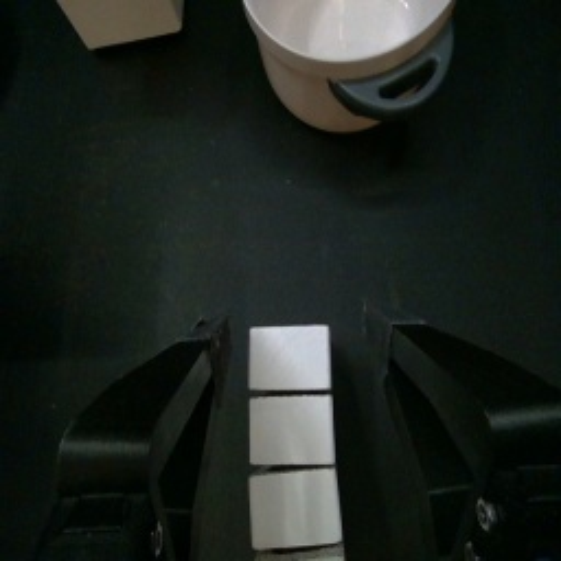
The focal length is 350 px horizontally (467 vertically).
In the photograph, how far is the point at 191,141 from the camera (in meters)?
0.230

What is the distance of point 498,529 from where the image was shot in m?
0.070

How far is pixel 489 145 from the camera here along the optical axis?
200 mm

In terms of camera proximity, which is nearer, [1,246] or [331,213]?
[331,213]

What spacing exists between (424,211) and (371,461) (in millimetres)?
107

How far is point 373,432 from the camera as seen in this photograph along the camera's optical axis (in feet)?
0.578

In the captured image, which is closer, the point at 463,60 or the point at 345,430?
the point at 345,430

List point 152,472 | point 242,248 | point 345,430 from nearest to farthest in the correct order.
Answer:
1. point 152,472
2. point 345,430
3. point 242,248

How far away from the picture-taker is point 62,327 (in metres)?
0.217

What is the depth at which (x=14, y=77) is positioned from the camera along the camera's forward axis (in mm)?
273

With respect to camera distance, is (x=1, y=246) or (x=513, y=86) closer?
(x=513, y=86)

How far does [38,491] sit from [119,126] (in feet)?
0.598

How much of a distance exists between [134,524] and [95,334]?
169mm

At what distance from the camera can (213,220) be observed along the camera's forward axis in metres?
0.214

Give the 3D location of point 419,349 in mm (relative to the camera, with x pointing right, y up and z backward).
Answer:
(40, -15, -99)

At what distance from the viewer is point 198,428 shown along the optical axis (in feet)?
0.374

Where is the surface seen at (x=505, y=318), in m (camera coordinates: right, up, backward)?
(0.117, -0.016, -0.179)

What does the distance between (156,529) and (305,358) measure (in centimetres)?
9.5

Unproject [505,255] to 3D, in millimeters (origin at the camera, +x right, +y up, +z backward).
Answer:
(121, 10, -186)

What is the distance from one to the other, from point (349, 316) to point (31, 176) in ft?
0.782

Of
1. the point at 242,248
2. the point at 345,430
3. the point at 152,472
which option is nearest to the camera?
the point at 152,472

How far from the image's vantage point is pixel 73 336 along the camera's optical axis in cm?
21.4

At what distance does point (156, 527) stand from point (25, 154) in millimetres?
267
